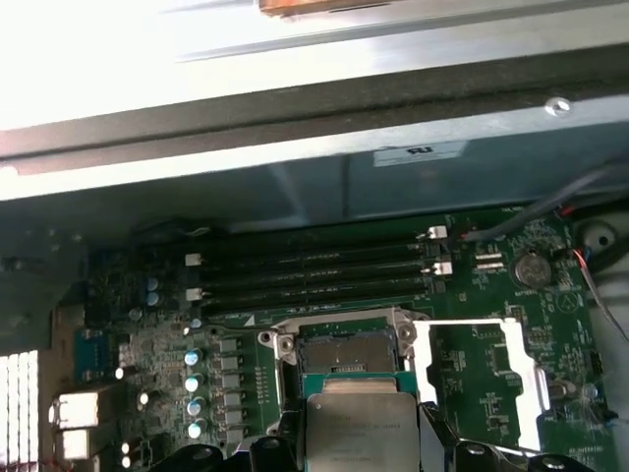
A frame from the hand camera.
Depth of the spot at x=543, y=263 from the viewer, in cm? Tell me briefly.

In this image, the depth of the spot at x=543, y=263 is roughly 22.4 cm.

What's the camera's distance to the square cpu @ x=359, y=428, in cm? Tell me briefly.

In this image, the depth of the square cpu @ x=359, y=428 is roughly 15.0 cm.

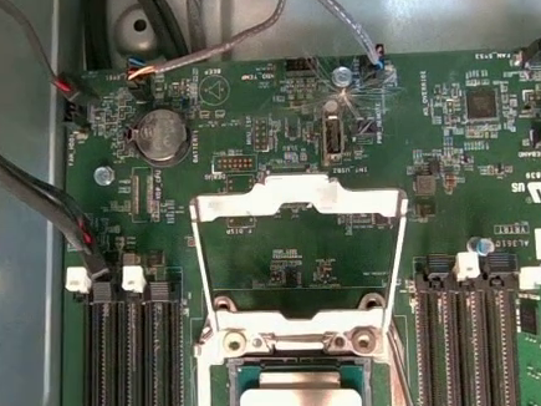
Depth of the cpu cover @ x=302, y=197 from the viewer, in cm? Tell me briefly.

In this image, the depth of the cpu cover @ x=302, y=197 is roughly 13.7 cm.

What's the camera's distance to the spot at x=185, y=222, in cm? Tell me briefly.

In this image, the depth of the spot at x=185, y=222 is roughly 18.9 cm.

